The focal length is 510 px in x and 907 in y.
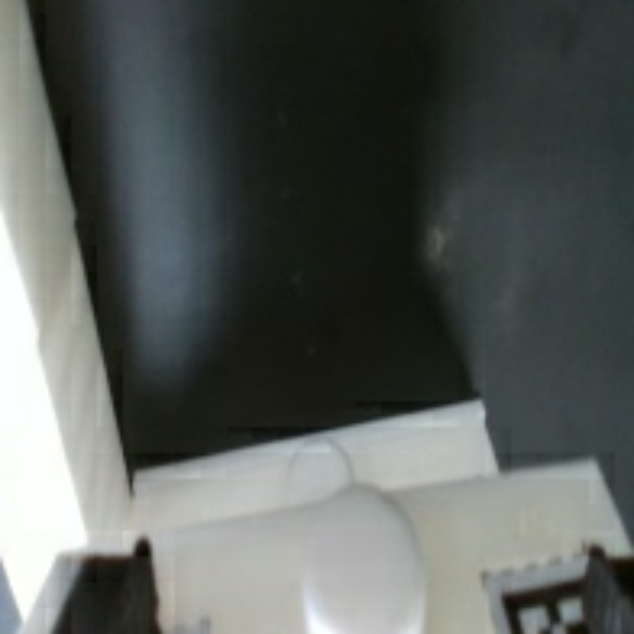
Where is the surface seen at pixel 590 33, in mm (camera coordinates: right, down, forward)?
(72, -42, 132)

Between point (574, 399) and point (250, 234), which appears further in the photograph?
point (574, 399)

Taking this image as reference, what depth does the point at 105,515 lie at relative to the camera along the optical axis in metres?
0.14

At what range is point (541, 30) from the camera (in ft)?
0.43

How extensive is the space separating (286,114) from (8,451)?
7.8cm

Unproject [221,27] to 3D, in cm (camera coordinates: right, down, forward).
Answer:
(-2.3, -3.9, 12.2)

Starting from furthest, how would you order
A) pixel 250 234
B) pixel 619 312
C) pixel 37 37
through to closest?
pixel 619 312 → pixel 250 234 → pixel 37 37

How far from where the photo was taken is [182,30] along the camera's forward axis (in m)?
0.12

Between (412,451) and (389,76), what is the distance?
71mm

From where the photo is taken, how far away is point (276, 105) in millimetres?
130

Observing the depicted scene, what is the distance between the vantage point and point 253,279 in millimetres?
146

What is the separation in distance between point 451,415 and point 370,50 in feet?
0.25

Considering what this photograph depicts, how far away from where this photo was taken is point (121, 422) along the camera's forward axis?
0.16 m

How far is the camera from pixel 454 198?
0.472 ft

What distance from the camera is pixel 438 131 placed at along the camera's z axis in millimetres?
136

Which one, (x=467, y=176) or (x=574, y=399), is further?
(x=574, y=399)

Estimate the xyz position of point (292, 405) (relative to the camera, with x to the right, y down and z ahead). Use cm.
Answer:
(-0.8, 1.6, 16.3)

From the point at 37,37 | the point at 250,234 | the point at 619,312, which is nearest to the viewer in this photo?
the point at 37,37

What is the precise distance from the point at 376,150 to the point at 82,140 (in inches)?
2.91

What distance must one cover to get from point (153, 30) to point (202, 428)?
71 millimetres

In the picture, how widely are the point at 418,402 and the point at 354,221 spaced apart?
4.6 centimetres

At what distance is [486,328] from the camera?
0.16m

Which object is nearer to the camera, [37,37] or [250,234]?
[37,37]
